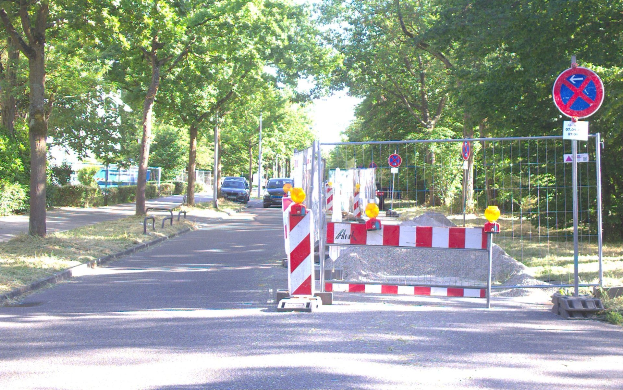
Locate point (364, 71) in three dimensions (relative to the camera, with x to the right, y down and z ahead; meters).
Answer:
(2.52, -5.43, 51.03)

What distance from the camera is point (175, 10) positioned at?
80.1 feet

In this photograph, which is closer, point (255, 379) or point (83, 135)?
point (255, 379)

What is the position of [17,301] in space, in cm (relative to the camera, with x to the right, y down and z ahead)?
(-388, 145, 1478)

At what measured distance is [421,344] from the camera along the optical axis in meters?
10.6

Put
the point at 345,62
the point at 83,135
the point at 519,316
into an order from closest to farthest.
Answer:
the point at 519,316, the point at 345,62, the point at 83,135

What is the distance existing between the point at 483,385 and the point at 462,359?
1247mm

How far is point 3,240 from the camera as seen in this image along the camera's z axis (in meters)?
25.2

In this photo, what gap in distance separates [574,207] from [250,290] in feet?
43.4

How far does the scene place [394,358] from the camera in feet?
31.4

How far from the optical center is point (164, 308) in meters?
13.7

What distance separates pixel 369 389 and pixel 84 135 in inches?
1940

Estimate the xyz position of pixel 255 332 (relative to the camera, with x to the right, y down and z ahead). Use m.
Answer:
(-0.55, 1.43, 11.26)

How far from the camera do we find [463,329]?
1166cm

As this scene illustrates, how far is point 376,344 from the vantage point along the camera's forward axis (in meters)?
10.5

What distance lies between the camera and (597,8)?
1952cm

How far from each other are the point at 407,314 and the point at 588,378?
13.8ft

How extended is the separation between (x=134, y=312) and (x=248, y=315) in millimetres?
1597

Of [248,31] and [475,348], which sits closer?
[475,348]

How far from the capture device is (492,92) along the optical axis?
29.5m

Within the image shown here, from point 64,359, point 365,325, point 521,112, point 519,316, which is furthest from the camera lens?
point 521,112

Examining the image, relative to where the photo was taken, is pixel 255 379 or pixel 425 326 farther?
pixel 425 326

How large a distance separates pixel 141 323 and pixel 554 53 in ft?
50.2
